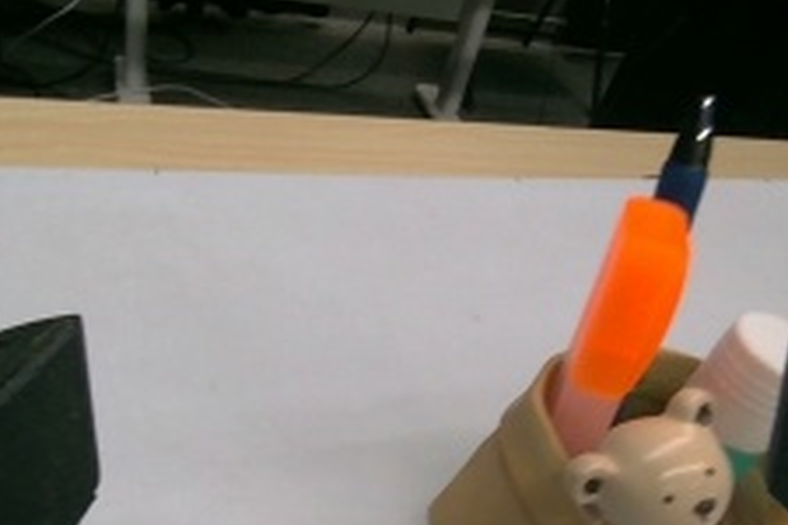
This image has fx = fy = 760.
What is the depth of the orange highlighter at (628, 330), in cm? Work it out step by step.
Actual span: about 1.7 cm
Opposite edges: (585, 313), (660, 343)
Apparent span = sqrt((660 - 585)^2 + (343 - 313)^2) = 81 px
Distance from the camera = focal length * actual span / apparent span = 760 * 1.7 / 81 = 16.0 cm
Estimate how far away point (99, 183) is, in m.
0.338
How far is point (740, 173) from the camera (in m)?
0.556
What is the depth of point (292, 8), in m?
1.987
